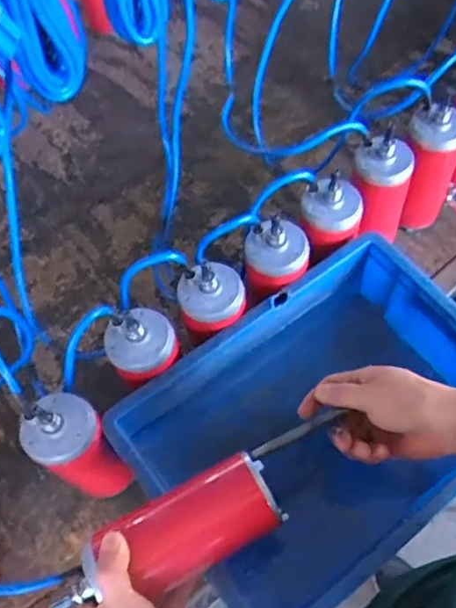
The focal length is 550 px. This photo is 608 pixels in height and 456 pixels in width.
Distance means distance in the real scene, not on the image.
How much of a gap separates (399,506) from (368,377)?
0.254 metres

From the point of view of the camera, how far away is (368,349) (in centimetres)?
73.5

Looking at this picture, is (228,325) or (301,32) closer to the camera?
(228,325)

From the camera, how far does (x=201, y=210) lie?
3.068 ft

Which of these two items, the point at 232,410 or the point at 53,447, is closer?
the point at 53,447

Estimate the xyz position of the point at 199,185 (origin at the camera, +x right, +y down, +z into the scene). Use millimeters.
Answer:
(-43, -190, 949)

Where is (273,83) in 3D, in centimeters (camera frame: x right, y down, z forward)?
(9.0, -40.5, 108.8)

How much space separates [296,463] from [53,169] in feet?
2.102

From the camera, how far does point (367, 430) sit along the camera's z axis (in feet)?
1.662

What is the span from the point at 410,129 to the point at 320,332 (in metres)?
0.289

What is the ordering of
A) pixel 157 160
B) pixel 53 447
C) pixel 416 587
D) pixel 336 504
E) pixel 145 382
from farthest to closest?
1. pixel 157 160
2. pixel 336 504
3. pixel 145 382
4. pixel 53 447
5. pixel 416 587

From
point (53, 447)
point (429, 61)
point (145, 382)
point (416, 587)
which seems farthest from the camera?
point (429, 61)

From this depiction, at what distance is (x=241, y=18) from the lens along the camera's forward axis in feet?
3.789

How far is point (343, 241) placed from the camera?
2.261 feet

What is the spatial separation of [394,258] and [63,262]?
19.92 inches

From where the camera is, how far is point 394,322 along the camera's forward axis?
719 millimetres

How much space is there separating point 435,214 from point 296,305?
0.347m

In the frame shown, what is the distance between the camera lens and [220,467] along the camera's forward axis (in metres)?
0.485

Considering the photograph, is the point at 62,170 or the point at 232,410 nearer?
the point at 232,410

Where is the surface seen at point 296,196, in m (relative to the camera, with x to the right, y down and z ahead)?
(0.108, -0.161, 0.870)

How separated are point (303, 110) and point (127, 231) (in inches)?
15.23

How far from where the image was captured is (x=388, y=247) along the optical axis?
0.659m

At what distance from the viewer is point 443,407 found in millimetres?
462
